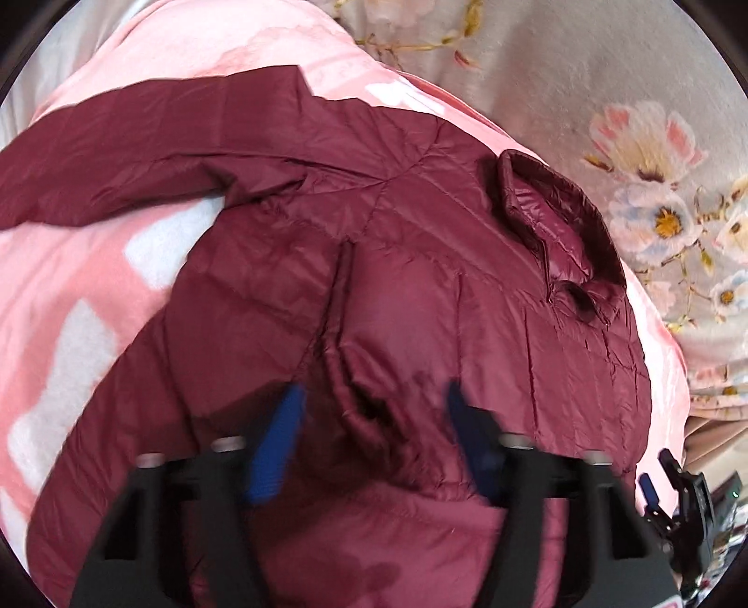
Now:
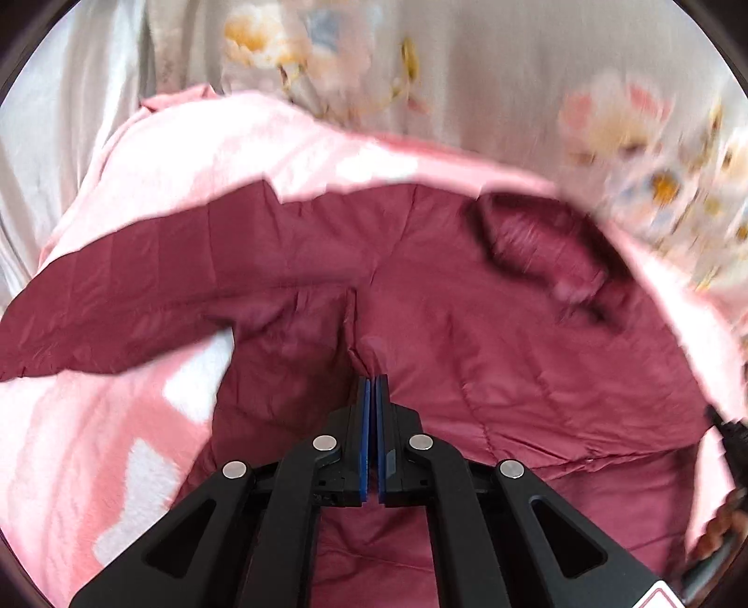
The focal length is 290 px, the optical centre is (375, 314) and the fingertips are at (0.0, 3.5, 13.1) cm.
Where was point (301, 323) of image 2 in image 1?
[302, 203]
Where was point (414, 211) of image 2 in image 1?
[436, 144]
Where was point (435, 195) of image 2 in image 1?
[459, 138]
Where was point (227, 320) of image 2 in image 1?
[223, 179]
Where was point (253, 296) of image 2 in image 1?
[259, 160]
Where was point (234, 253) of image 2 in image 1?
[248, 121]
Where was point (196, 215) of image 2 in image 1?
[216, 82]
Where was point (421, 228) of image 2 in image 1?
[441, 158]
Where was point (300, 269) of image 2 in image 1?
[313, 154]
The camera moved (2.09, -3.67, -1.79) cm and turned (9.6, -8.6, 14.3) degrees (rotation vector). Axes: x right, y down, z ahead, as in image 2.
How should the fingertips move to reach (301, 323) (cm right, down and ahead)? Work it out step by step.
Match in image 1: (302, 203)
Lens distortion: too large to triangulate
Depth: about 19.8 cm
Right of the camera = (x - centre x) * depth / focal length = (301 - 375) * 19.8 / 290 = -5.1 cm
Down from the camera = (y - centre y) * depth / focal length = (323 - 314) * 19.8 / 290 = 0.6 cm
From the fingertips = (right, down, depth) - fingertips = (-5.1, 0.6, 19.8) - (0.0, 3.5, 13.1) = (-5.1, -2.9, 6.7) cm
Would closing now pinch that exact spot? no
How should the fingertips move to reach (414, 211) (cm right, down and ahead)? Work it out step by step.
Match in image 1: (436, 144)
Lens distortion: too large to triangulate
Depth: about 28.4 cm
Right of the camera: about 4.0 cm
Down from the camera: about -10.6 cm
From the fingertips = (right, down, depth) - fingertips = (4.0, -10.6, 28.4) - (0.0, 3.5, 13.1) = (4.0, -14.1, 15.3) cm
Would closing now pinch that exact spot? no
